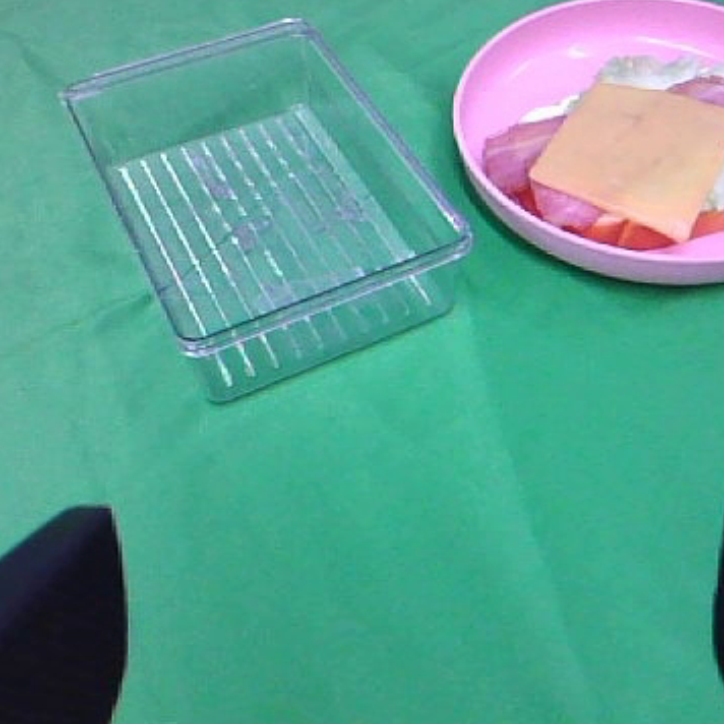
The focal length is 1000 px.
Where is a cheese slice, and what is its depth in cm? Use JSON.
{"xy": [639, 153], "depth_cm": 49.3}
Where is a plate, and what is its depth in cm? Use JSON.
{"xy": [546, 57], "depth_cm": 57.3}
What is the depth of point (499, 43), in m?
0.554
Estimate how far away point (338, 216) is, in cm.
51.0
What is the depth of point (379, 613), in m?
0.373
